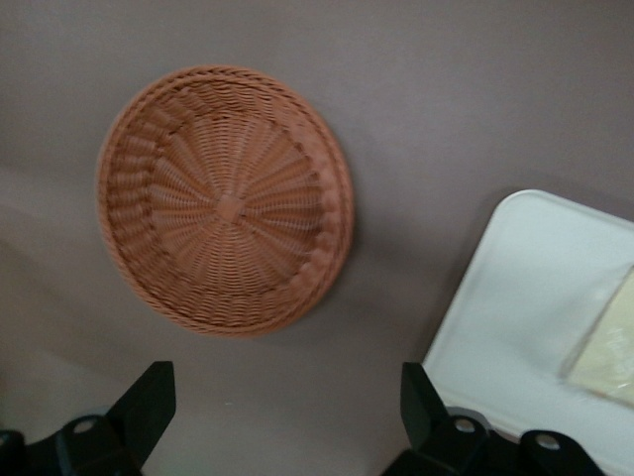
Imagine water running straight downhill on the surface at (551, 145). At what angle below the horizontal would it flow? around 0°
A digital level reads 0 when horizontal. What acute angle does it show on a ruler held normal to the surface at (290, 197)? around 89°
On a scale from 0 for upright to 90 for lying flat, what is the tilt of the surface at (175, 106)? around 30°
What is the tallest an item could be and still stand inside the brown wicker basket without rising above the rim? around 0.046 m
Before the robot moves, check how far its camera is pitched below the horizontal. around 74°
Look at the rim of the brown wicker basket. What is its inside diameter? around 0.275 m
